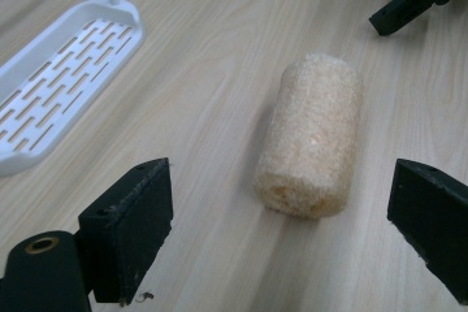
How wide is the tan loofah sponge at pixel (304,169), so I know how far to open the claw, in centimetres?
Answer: I'd estimate 4.4 centimetres.
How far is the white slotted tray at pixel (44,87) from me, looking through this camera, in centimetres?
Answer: Close to 20.8 centimetres.
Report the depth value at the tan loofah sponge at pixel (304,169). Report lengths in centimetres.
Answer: Maybe 12.4 centimetres.
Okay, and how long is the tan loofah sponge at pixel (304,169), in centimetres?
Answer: Approximately 8.7 centimetres.
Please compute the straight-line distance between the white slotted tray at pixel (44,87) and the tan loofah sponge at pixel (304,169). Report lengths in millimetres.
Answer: Roughly 206 millimetres.
